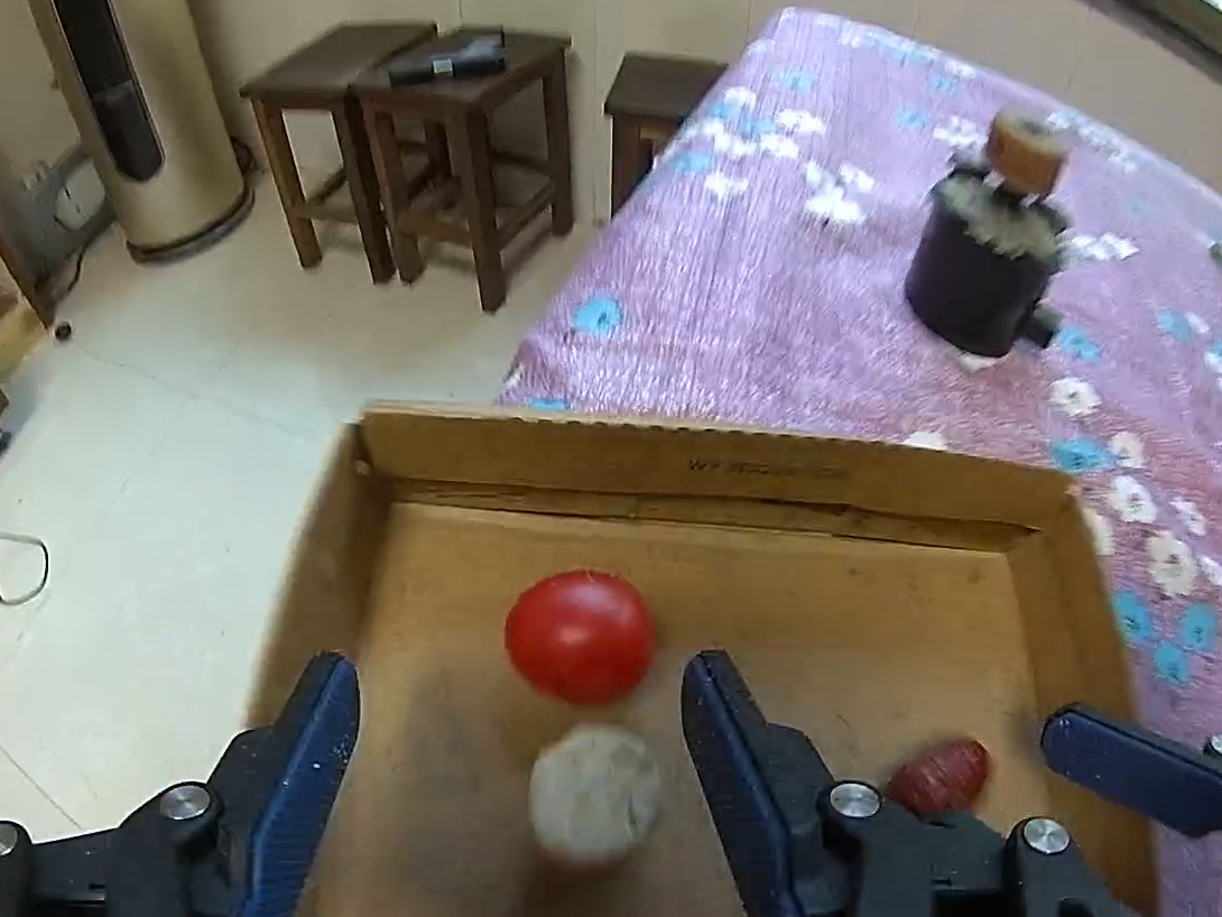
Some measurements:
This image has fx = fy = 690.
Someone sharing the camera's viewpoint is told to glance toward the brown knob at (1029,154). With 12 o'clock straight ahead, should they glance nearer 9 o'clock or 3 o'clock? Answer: 3 o'clock
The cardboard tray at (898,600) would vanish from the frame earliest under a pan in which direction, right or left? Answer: left
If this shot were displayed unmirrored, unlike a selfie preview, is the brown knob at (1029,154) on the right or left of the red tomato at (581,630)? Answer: right
